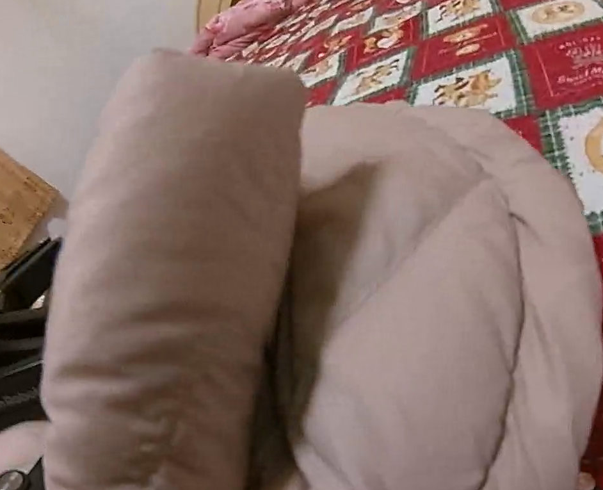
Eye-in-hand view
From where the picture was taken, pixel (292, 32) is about 31.6 in away.
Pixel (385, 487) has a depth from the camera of 2.0 in.
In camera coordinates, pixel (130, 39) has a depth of 77.5 in.
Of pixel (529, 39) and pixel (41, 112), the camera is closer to pixel (529, 39).
